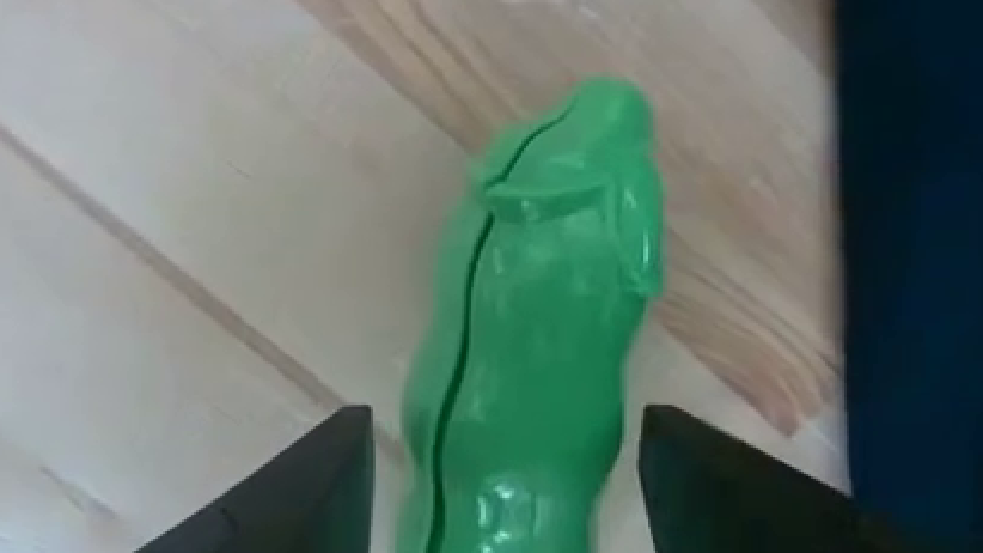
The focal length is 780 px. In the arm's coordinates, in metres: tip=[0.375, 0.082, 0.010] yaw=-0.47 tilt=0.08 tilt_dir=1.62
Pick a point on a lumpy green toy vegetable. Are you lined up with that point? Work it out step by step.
Lumpy green toy vegetable: pixel (546, 286)
Where the gripper would land: (511, 435)
Gap right in the image ≈ 0.002 m
Gap up in the image ≈ 0.025 m
Image right, in the arm's axes = (cos(yaw), sin(yaw)) = (cos(-0.47), sin(-0.47)) = (0.892, -0.453)
Image up, in the arm's axes = (-sin(yaw), cos(yaw)) = (0.453, 0.892)
Move = gap right × image right + gap up × image up = 0.002 × (0.892, -0.453) + 0.025 × (0.453, 0.892) = (0.013, 0.021) m
New position = tip + move = (0.375, 0.082) + (0.013, 0.021) = (0.388, 0.103) m
Length of the move = √(0.013² + 0.021²) = 0.025 m
Lined up (within 0.02 m)? 0.025 ≥ 0.02, so no
